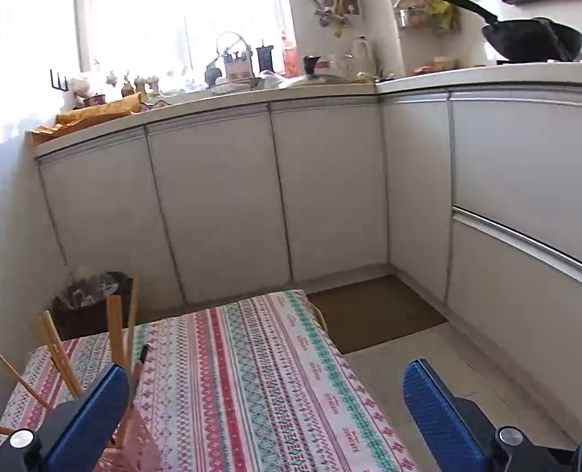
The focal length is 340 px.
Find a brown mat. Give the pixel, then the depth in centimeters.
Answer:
(376, 311), 117.0 centimeters

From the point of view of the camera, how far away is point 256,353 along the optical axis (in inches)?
21.15

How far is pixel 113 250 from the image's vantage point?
1.05 metres

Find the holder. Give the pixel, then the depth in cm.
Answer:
[131, 465], 26.3 cm

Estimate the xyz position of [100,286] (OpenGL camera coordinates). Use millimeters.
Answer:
(-621, -155, -989)

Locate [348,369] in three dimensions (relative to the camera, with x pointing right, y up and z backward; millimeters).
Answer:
(88, -197, -481)

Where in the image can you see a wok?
(530,38)

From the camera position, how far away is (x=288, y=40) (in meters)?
1.54

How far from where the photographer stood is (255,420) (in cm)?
40.1

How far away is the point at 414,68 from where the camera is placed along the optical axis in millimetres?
1359

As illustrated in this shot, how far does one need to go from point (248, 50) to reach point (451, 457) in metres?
1.68

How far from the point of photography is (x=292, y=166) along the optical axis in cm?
113.2

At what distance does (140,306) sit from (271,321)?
73.2 centimetres

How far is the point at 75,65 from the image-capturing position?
1.31 m

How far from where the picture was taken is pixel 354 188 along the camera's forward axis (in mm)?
1210

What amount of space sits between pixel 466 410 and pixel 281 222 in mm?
1110

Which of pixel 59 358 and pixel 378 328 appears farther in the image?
pixel 378 328

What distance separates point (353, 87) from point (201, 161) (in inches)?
22.32

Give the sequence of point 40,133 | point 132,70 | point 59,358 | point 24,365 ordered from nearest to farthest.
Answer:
point 59,358
point 24,365
point 40,133
point 132,70

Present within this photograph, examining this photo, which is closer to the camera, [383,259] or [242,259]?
[242,259]

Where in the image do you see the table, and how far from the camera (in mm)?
(273,404), 427 mm
